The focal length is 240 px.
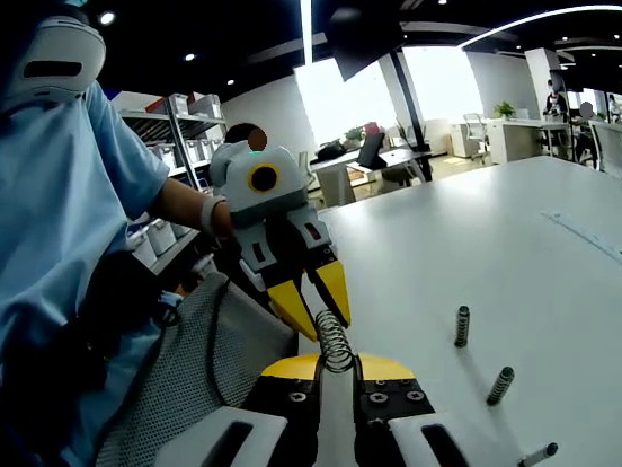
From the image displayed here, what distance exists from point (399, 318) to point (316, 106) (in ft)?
14.531

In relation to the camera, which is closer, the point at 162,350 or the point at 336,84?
the point at 162,350

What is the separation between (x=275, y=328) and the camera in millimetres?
330

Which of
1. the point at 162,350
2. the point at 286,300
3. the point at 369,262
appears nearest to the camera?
the point at 286,300

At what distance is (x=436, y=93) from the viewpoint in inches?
142.34

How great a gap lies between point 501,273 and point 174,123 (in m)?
2.532

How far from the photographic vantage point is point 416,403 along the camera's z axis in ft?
0.196

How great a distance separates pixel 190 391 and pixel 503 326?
365 millimetres

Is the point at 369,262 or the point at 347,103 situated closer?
the point at 369,262

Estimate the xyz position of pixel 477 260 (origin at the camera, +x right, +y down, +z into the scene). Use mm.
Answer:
(281, 43, 333)

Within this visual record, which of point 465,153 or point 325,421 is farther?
point 465,153

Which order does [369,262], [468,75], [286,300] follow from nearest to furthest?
[286,300]
[369,262]
[468,75]

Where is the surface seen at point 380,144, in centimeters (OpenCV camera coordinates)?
(26.3, -34.6, 85.3)

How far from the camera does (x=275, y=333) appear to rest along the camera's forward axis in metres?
0.326

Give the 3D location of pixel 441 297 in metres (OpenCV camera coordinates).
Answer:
(0.187, 0.092, 0.299)

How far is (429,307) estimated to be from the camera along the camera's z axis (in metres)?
0.291

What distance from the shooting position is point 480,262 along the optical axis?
32.4 centimetres

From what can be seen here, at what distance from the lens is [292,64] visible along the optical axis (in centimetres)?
375.4

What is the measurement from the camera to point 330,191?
251.4 centimetres

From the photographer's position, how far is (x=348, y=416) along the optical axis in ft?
0.632

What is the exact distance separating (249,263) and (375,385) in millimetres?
139

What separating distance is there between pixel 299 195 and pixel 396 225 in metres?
0.404

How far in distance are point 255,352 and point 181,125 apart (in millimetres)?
2866
